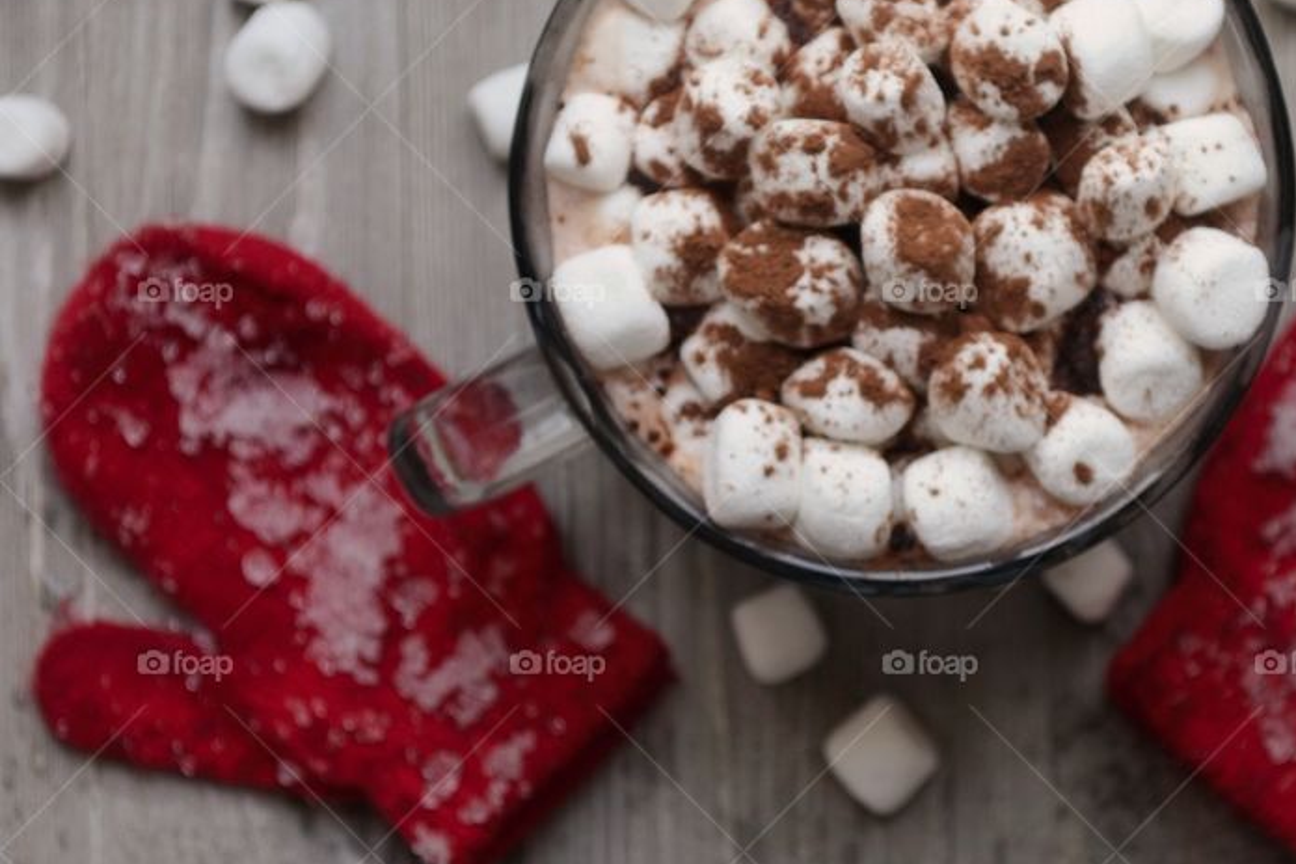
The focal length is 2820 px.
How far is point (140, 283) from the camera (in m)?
0.404
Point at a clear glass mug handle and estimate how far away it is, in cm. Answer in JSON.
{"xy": [483, 434], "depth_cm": 36.0}
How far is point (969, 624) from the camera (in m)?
0.401
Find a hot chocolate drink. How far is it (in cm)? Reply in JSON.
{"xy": [902, 198], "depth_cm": 32.8}
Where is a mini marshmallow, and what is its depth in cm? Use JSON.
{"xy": [794, 283], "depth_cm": 32.7}
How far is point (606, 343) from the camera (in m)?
0.336
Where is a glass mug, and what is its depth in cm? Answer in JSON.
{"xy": [570, 393], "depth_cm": 35.3}
